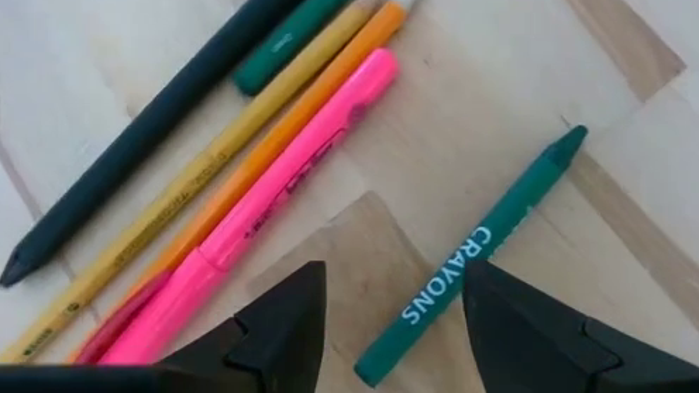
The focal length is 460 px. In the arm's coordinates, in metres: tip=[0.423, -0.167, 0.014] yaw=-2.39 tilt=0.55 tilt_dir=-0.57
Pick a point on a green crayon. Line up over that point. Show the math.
Green crayon: at (448, 273)
Spot straight below the gripper: (402, 283)
Offset right in the image ≈ 0.012 m
Offset up in the image ≈ 0.003 m
Image right, in the arm's axes = (cos(yaw), sin(yaw)) = (cos(-2.39), sin(-2.39)) = (-0.731, -0.683)
Image up, in the arm's axes = (-sin(yaw), cos(yaw)) = (0.683, -0.731)
Move = offset right × image right + offset up × image up = 0.012 × (-0.731, -0.683) + 0.003 × (0.683, -0.731) = (-0.007, -0.010) m
Goal = tip + move = (0.423, -0.167) + (-0.007, -0.010) = (0.416, -0.177) m
Length of the move = √((-0.007)² + (-0.010)²) = 0.012 m
Lined up before moving (within 0.02 m)? 0.012 < 0.02, so yes
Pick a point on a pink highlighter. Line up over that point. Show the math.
Pink highlighter: at (282, 186)
Spot straight below the gripper: (402, 283)
Offset right in the image ≈ -0.032 m
Offset up in the image ≈ 0.027 m
Image right, in the arm's axes = (cos(yaw), sin(yaw)) = (cos(-2.39), sin(-2.39)) = (-0.731, -0.683)
Image up, in the arm's axes = (-sin(yaw), cos(yaw)) = (0.683, -0.731)
Move = offset right × image right + offset up × image up = -0.032 × (-0.731, -0.683) + 0.027 × (0.683, -0.731) = (0.042, 0.002) m
Goal = tip + move = (0.423, -0.167) + (0.042, 0.002) = (0.465, -0.165) m
Length of the move = √(0.042² + 0.002²) = 0.042 m
Lined up before moving (within 0.02 m)? 0.042 ≥ 0.02, so no
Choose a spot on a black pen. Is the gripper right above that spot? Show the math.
Black pen: at (161, 117)
Spot straight below the gripper: (402, 283)
Offset right in the image ≈ -0.070 m
Offset up in the image ≈ 0.049 m
Image right, in the arm's axes = (cos(yaw), sin(yaw)) = (cos(-2.39), sin(-2.39)) = (-0.731, -0.683)
Image up, in the arm's axes = (-sin(yaw), cos(yaw)) = (0.683, -0.731)
Move = offset right × image right + offset up × image up = -0.070 × (-0.731, -0.683) + 0.049 × (0.683, -0.731) = (0.085, 0.012) m
Goal = tip + move = (0.423, -0.167) + (0.085, 0.012) = (0.508, -0.155) m
Length of the move = √(0.085² + 0.012²) = 0.086 m
Lined up (within 0.02 m)? 0.086 ≥ 0.02, so no
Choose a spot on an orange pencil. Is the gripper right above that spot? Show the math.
Orange pencil: at (310, 100)
Spot straight below the gripper: (402, 283)
Offset right in the image ≈ -0.024 m
Offset up in the image ≈ 0.052 m
Image right, in the arm's axes = (cos(yaw), sin(yaw)) = (cos(-2.39), sin(-2.39)) = (-0.731, -0.683)
Image up, in the arm's axes = (-sin(yaw), cos(yaw)) = (0.683, -0.731)
Move = offset right × image right + offset up × image up = -0.024 × (-0.731, -0.683) + 0.052 × (0.683, -0.731) = (0.053, -0.022) m
Goal = tip + move = (0.423, -0.167) + (0.053, -0.022) = (0.476, -0.189) m
Length of the move = √(0.053² + (-0.022)²) = 0.057 m
Lined up (within 0.02 m)? 0.057 ≥ 0.02, so no
